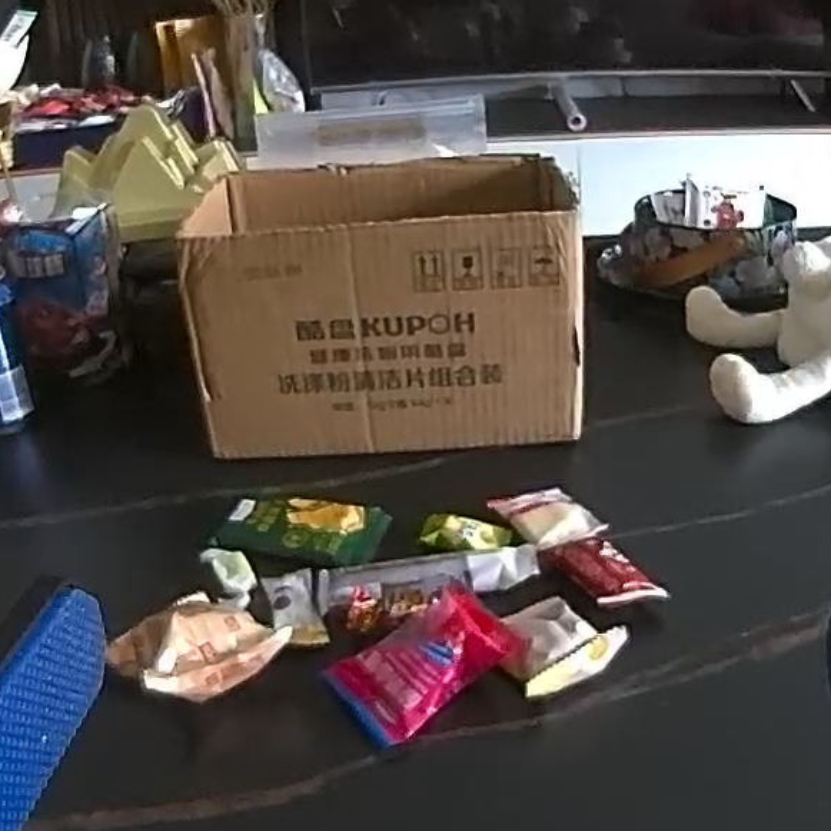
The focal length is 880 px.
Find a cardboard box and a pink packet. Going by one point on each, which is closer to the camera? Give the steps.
Cardboard box: at (408, 305), depth ≈ 50.2 cm
Pink packet: at (399, 680), depth ≈ 34.3 cm
Depths: 34.3 < 50.2
Closer: pink packet
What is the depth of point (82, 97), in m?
1.72
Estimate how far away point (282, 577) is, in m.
0.43
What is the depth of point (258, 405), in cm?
52.6
